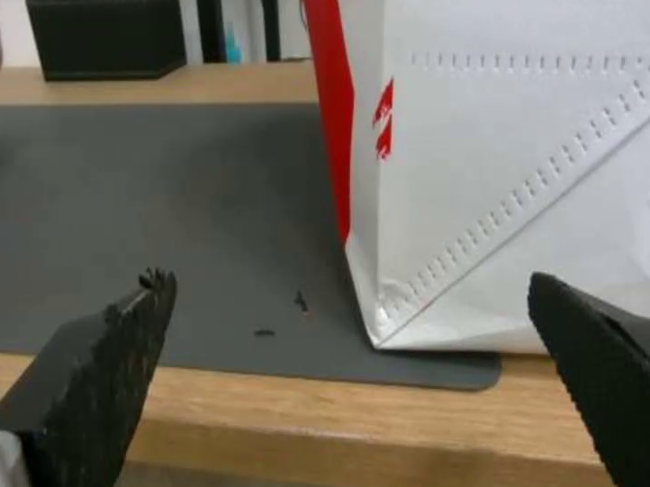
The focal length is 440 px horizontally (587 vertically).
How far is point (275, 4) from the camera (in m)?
1.40
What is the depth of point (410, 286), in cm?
20.6
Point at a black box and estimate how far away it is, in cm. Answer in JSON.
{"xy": [94, 34], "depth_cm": 67.9}
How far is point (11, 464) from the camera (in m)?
0.07
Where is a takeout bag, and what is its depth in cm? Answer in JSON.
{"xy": [528, 118], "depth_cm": 16.9}
